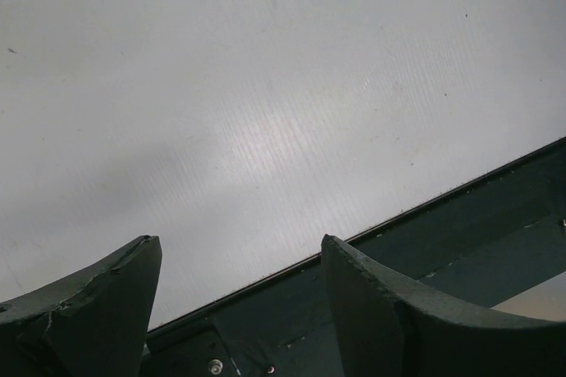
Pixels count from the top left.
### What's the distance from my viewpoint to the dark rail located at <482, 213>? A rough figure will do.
364 mm

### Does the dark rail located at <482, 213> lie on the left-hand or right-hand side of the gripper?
Right

